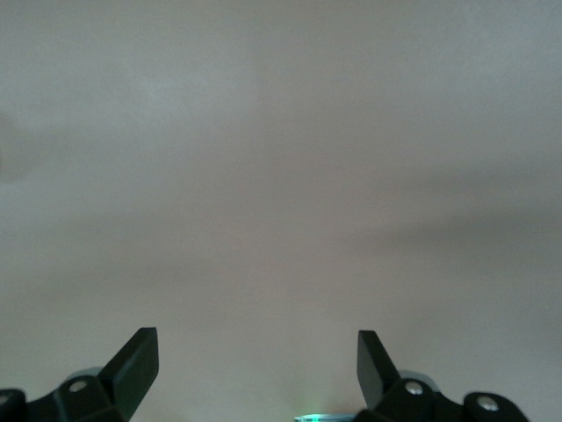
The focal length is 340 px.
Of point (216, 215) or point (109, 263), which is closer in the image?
point (216, 215)

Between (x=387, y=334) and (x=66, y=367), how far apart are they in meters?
0.628

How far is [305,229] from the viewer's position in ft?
1.811

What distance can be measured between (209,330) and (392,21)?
0.578 m

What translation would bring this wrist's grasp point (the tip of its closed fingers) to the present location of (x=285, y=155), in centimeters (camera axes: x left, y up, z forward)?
(-1.5, 14.8, 36.0)

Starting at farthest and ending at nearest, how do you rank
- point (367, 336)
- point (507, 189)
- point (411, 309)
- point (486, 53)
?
1. point (411, 309)
2. point (507, 189)
3. point (486, 53)
4. point (367, 336)

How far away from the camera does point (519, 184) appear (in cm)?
50.5

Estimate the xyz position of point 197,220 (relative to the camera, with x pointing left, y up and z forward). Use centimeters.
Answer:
(14.3, -1.3, 56.3)

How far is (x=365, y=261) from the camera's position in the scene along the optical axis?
0.558 meters

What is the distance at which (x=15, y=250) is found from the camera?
608mm

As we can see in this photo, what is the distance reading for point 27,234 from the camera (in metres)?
0.597

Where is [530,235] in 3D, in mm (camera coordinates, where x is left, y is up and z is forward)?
(-384, -35, 523)

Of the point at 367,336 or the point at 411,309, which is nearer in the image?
the point at 367,336

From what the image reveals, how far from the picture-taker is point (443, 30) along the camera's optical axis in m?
0.461

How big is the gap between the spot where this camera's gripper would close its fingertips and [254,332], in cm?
47.9

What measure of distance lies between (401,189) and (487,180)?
0.127 meters

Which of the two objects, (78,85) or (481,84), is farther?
(78,85)

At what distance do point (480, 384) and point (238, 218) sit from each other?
523 mm

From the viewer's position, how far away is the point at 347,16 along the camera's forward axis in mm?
467

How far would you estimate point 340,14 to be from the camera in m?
0.467

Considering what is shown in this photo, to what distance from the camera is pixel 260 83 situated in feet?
1.639

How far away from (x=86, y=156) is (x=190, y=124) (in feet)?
0.613

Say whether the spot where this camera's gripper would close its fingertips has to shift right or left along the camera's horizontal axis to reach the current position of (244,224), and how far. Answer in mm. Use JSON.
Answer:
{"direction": "left", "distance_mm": 53}

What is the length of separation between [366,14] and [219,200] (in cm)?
34.5

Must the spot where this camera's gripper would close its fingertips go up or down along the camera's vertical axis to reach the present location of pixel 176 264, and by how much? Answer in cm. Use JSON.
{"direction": "down", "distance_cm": 3.0}

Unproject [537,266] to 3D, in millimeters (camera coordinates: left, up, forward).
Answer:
(-405, -86, 535)

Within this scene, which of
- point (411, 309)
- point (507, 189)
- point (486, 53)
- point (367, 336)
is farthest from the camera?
point (411, 309)
